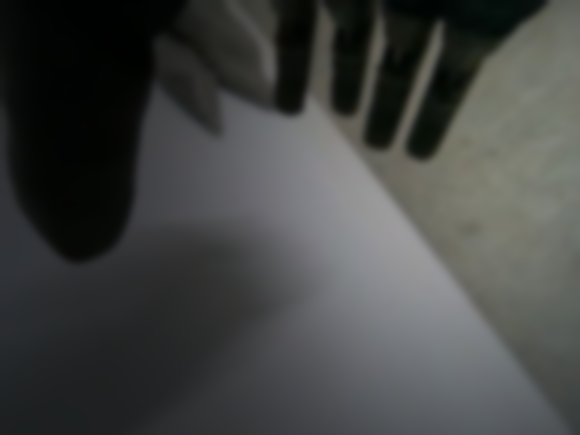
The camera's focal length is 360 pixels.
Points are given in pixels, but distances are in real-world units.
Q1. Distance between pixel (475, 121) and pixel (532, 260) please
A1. 22.8 centimetres

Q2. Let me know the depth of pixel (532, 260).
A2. 52.8 centimetres

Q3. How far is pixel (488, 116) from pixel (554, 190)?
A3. 14.4 centimetres

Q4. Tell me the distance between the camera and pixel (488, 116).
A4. 54.7 centimetres

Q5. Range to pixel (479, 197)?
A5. 56.3 centimetres

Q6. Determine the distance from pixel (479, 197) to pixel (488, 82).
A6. 17.7 centimetres

